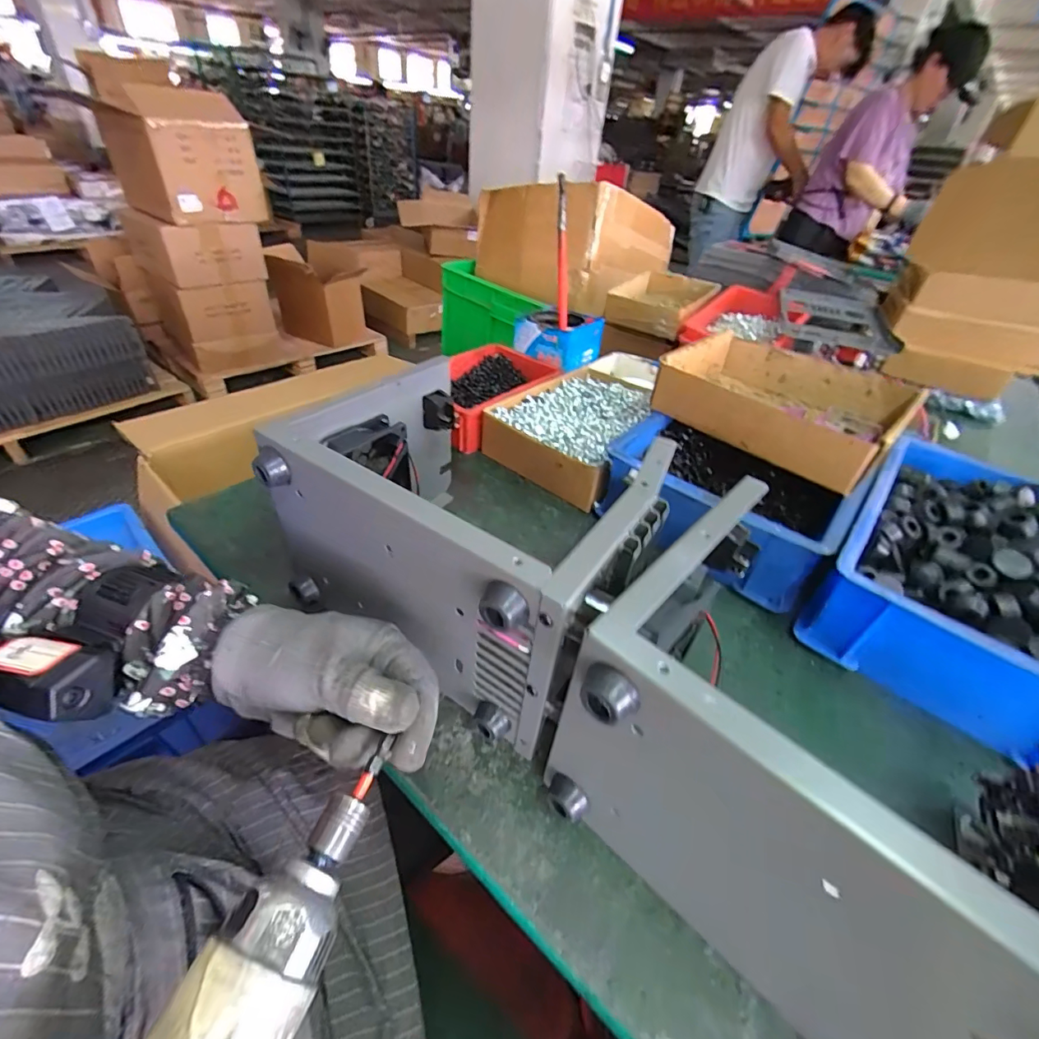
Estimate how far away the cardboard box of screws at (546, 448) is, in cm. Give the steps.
Opposite edges: (642, 358), (560, 499)
Actual size ≈ 20.0 cm
Apparent size = √((642 − 560)² + (499 − 358)²) = 163 px
Focal length ≈ 480 px
Depth = focal length × actual size / apparent size = 480 × 20.0 / 163 = 58.9 cm
